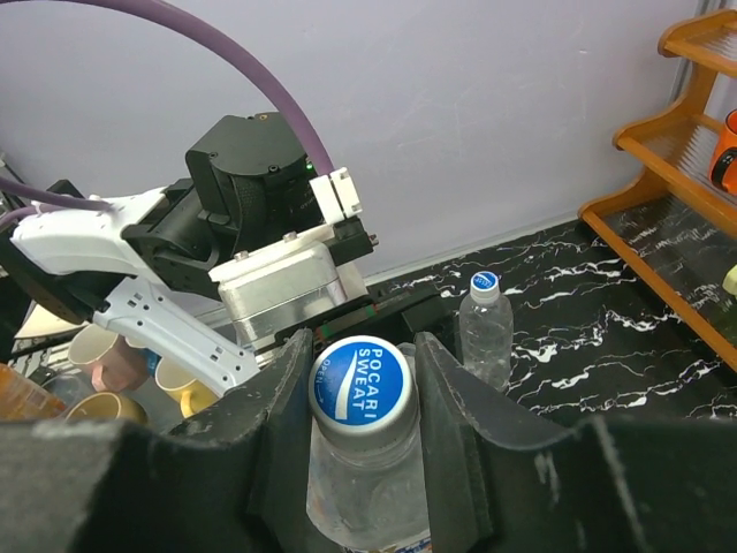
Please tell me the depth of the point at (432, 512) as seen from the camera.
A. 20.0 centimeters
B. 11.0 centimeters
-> B.
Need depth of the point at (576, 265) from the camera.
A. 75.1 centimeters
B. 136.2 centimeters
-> A.
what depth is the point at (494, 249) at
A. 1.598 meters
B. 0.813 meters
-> B.
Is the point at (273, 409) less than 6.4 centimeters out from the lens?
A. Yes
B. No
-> B.
